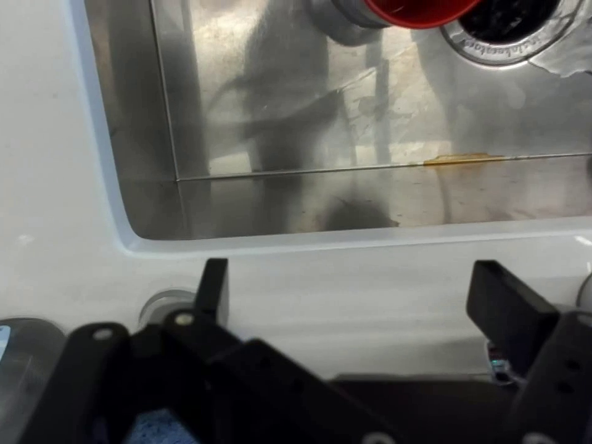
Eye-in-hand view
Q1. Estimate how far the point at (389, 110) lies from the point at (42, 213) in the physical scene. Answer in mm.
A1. 287 millimetres

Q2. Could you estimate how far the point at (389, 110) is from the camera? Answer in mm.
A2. 399 millimetres

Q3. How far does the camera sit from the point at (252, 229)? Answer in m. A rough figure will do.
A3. 0.29 metres

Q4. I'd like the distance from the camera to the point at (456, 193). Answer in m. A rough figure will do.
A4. 0.33 metres

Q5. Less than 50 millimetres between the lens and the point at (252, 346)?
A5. no

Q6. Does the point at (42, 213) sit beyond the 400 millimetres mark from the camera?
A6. no

